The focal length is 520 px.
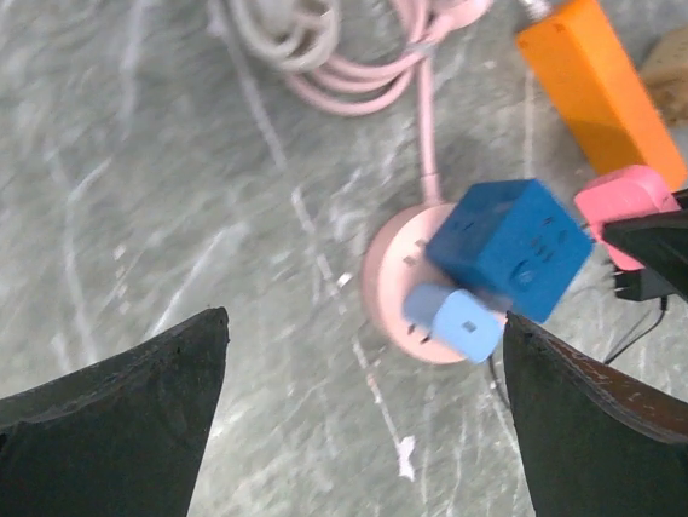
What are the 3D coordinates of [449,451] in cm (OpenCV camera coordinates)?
(7.6, 13.8, 36.7)

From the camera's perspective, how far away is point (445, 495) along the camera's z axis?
37.0cm

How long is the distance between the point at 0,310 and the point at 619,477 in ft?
0.96

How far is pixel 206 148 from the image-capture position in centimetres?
29.8

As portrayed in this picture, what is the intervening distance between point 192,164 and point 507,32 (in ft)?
0.76

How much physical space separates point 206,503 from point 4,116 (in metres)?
0.23

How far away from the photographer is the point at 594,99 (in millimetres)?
336

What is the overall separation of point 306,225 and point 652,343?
31.9cm

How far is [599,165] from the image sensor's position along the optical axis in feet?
1.24

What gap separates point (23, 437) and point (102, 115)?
0.814 feet

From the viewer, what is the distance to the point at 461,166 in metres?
0.35

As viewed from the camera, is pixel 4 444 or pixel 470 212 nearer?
pixel 4 444

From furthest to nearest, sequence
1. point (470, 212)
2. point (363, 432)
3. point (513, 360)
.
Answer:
point (363, 432), point (470, 212), point (513, 360)

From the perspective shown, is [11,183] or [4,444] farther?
[11,183]

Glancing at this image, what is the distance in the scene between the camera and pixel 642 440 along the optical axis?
0.07 metres

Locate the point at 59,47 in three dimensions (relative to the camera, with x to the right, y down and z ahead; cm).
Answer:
(-14.1, -10.5, 27.1)

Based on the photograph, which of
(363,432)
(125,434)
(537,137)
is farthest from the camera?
(537,137)

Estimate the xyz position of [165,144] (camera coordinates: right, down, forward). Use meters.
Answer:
(-0.096, -0.062, 0.291)

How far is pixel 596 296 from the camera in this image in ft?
1.31

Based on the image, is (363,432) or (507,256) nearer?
(507,256)

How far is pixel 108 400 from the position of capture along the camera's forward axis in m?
0.09

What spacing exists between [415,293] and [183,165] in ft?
0.49

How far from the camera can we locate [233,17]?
0.30m
